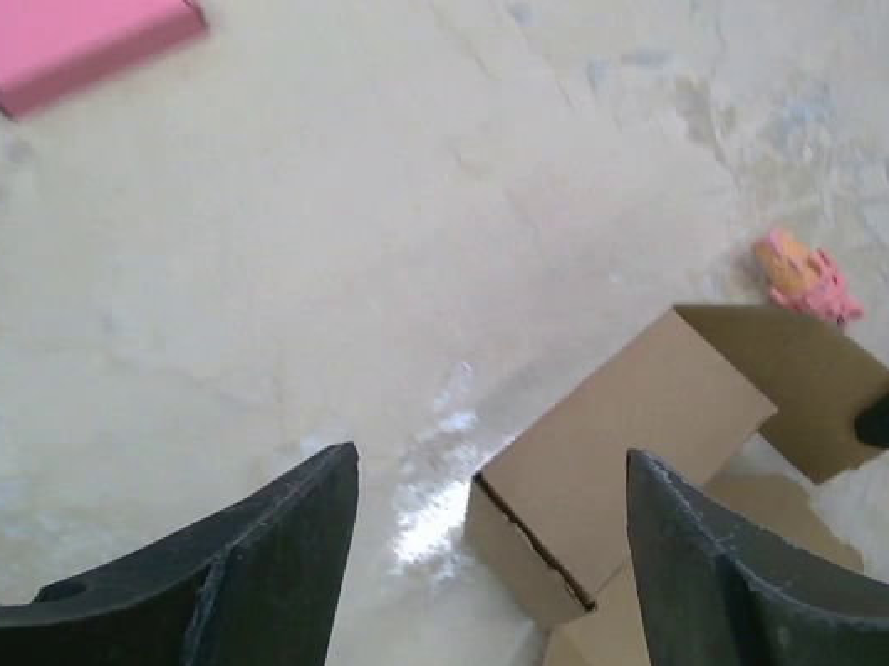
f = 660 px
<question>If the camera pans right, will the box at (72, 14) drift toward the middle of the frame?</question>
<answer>no</answer>
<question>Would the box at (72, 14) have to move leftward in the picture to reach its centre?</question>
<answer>no</answer>
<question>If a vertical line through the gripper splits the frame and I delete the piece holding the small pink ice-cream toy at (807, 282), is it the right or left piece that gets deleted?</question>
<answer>right</answer>
